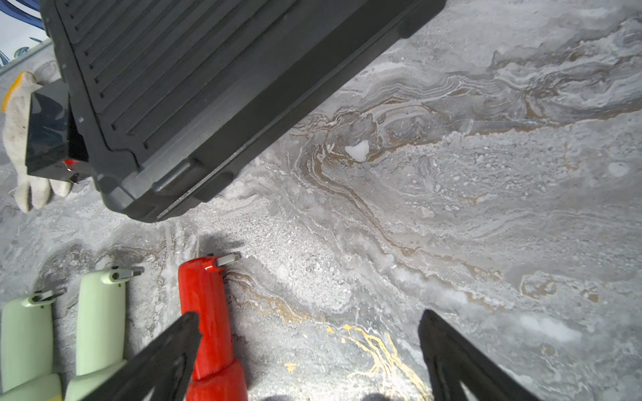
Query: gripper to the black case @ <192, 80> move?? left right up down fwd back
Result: Left 9.1 centimetres / up 8.6 centimetres / forward 12.5 centimetres
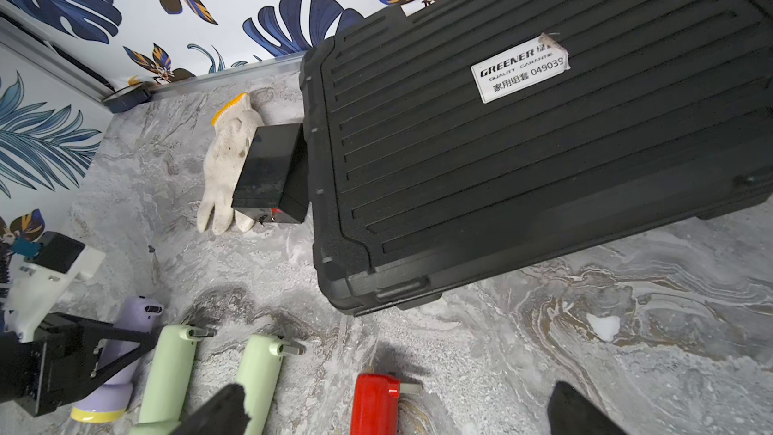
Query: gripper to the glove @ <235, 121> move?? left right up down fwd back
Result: Left 23.1 centimetres / up 1.5 centimetres / forward 38.1 centimetres
